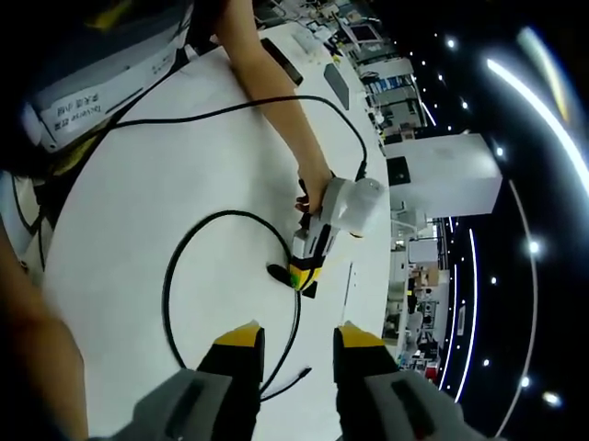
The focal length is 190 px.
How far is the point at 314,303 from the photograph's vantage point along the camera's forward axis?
1.260ft

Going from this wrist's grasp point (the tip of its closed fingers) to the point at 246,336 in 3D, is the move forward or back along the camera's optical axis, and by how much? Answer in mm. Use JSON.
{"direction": "back", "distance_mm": 40}

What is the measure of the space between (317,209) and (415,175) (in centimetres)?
281.5

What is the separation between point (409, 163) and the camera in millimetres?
2387

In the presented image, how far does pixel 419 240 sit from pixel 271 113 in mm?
2502

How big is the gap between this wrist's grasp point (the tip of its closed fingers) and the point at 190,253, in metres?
0.151

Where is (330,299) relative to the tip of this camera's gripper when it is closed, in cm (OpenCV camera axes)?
(7.1, 11.2, 31.3)

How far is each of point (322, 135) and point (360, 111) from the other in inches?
26.20

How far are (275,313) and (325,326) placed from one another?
185mm

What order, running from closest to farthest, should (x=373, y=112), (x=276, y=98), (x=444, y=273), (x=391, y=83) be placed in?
(x=276, y=98), (x=373, y=112), (x=391, y=83), (x=444, y=273)

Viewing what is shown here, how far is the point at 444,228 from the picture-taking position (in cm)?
458.4

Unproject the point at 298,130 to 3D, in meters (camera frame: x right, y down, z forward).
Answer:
(0.003, -0.157, 0.273)

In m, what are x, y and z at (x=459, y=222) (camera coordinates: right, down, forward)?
(4.856, -0.237, 4.240)

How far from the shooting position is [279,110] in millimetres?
265

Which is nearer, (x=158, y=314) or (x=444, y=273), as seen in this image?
(x=158, y=314)

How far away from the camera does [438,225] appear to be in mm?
4711

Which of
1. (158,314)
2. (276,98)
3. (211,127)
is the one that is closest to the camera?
(158,314)

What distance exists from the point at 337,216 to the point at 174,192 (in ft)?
0.670

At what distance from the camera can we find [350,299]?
1.748 ft

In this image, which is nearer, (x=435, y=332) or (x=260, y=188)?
(x=260, y=188)

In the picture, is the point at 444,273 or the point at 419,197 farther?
the point at 444,273

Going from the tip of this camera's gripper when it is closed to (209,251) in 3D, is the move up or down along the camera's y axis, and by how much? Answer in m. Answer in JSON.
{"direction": "up", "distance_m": 0.031}

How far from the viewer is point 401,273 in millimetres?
2050

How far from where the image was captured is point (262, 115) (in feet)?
0.995

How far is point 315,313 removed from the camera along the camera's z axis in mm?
385

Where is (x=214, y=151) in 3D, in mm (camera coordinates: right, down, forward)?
(-109, -106, 226)

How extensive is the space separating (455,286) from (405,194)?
3.971 meters
